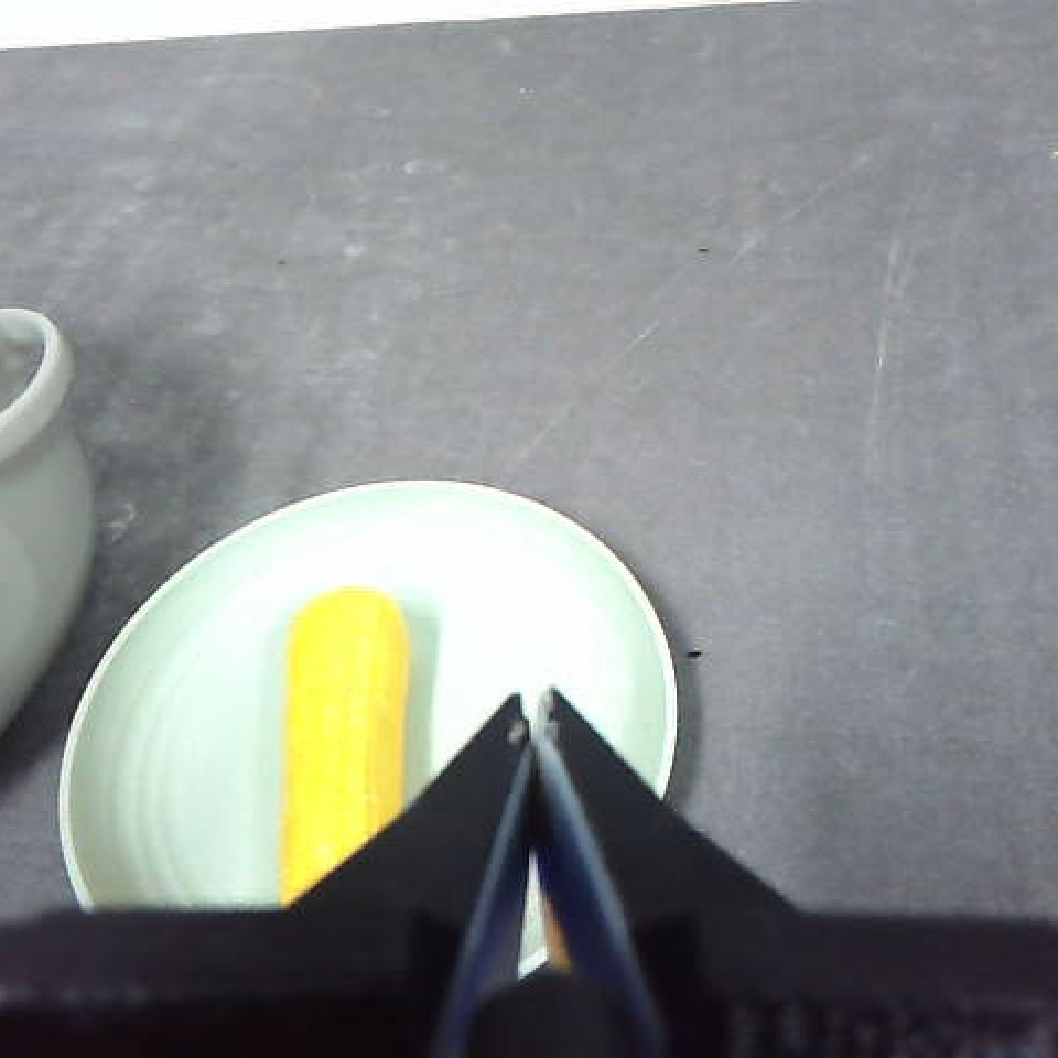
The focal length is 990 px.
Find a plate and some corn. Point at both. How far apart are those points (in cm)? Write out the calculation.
Plate: at (186, 748), depth ≈ 34.7 cm
Corn: at (349, 739), depth ≈ 30.3 cm
Difference across the image ≈ 6.6 cm
Depth difference = 34.7 - 30.3 = 4.4 cm
Straight-line distance = sqrt(difference across the image^2 + depth difference^2) = sqrt(6.6^2 + 4.4^2) = 7.9 cm
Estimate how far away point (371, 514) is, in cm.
39.0
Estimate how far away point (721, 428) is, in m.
0.43
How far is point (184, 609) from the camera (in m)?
0.37
